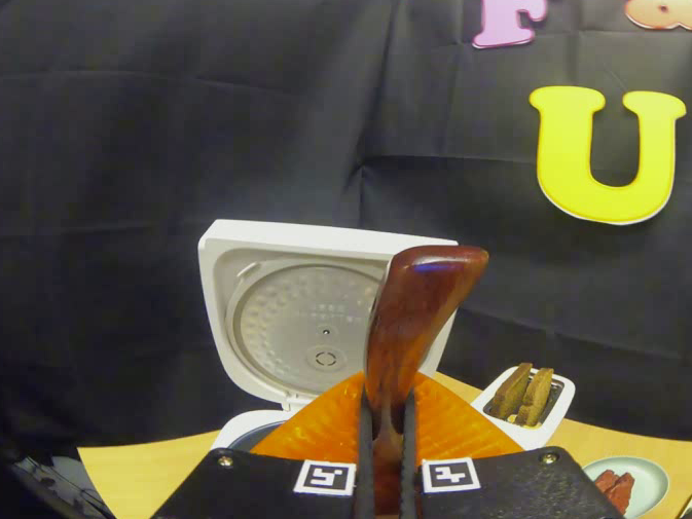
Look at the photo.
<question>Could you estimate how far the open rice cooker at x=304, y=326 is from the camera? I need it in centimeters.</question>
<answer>29.9 cm</answer>
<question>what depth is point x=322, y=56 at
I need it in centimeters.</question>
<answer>89.4 cm</answer>
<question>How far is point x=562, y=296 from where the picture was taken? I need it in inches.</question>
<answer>21.8 in</answer>
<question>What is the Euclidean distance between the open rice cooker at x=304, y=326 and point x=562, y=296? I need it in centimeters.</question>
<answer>53.2 cm</answer>
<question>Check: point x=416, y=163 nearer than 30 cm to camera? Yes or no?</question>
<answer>no</answer>
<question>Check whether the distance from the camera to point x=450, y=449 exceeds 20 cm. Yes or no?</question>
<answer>no</answer>
